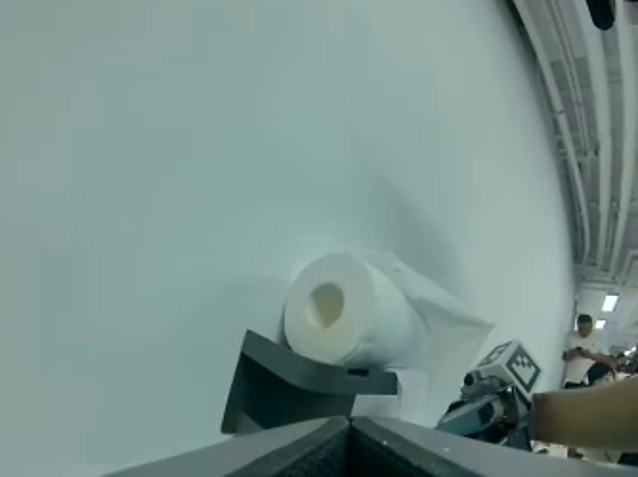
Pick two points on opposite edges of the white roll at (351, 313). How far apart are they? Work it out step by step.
Real size: about 8.6 cm
Edge pixels: (351, 254), (351, 365)
Apparent size = 365 - 254 = 111 px
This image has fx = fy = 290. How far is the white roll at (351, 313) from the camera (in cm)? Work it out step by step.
Depth = focal length * real size / apparent size = 290 * 8.6 / 111 = 22.5 cm
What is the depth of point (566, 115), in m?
1.423
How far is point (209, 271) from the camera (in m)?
0.215
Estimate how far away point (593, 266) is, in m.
3.250
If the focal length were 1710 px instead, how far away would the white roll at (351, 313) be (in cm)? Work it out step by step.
Depth = focal length * real size / apparent size = 1710 * 8.6 / 111 = 132.5 cm
